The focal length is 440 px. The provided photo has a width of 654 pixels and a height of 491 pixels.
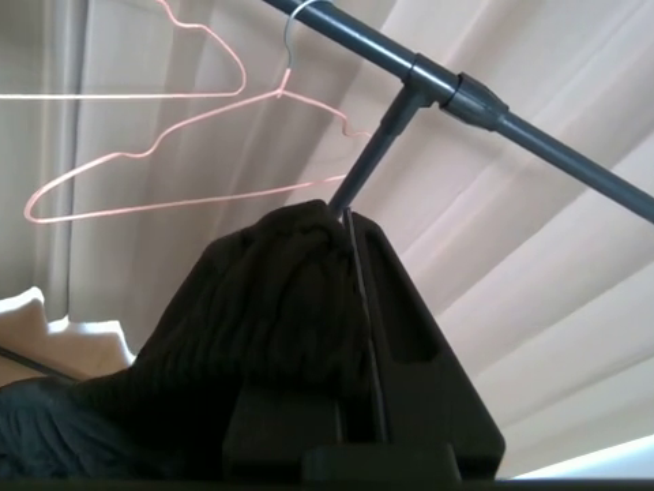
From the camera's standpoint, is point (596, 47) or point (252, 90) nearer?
point (596, 47)

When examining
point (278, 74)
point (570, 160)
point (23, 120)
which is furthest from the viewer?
point (23, 120)

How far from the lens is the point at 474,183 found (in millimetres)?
705

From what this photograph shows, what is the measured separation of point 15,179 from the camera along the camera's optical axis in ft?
2.995

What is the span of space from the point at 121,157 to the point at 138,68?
0.638ft

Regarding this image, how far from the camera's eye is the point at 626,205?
1.338 ft

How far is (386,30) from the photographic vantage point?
0.570 meters

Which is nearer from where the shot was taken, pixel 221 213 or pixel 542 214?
pixel 542 214

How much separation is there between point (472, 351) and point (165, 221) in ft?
2.339

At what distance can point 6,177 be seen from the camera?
0.899 metres

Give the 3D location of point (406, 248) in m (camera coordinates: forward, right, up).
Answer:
(0.812, 0.143, -0.006)

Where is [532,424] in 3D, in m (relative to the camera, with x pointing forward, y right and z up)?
(1.158, 0.525, -0.461)

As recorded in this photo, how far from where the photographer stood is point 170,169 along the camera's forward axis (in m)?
0.795

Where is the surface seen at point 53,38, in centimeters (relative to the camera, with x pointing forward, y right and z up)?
(67.2, -43.4, 32.8)

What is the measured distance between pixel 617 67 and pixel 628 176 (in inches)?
6.32

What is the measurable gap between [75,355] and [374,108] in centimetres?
109.8

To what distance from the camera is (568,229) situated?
0.727 meters

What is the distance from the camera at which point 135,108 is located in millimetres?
749

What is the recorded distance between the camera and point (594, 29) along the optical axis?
52.6 centimetres

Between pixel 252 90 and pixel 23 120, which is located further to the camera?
pixel 23 120

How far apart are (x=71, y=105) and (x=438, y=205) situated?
0.637 metres

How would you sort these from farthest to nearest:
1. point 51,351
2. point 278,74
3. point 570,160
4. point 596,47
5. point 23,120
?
point 51,351
point 23,120
point 278,74
point 596,47
point 570,160

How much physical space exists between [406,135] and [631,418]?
88.9 cm
